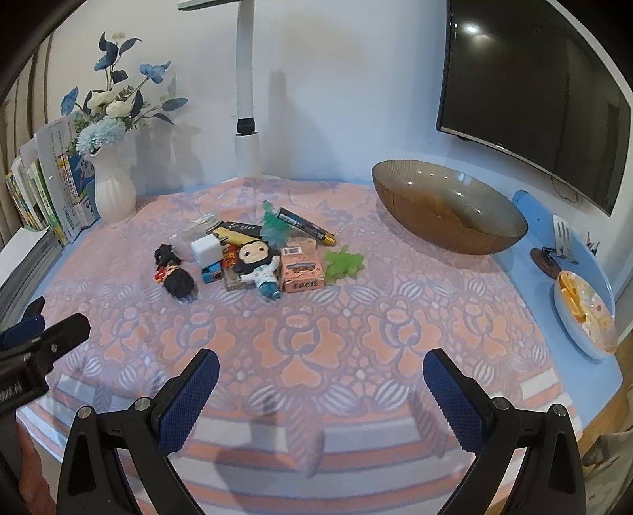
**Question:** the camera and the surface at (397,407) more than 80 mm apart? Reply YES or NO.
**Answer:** YES

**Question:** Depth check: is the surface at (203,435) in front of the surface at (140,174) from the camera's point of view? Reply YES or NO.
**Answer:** YES

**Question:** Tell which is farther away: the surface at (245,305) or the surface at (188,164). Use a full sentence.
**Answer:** Of the pair the surface at (245,305) and the surface at (188,164), the one farther out is the surface at (188,164).

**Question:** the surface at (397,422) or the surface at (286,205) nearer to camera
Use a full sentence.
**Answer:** Checking the surface at (397,422) against the surface at (286,205), the one with less depth is the surface at (397,422).

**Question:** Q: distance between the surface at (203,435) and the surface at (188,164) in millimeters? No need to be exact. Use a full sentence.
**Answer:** The distance separating the surface at (203,435) and the surface at (188,164) is roughly 546 mm.

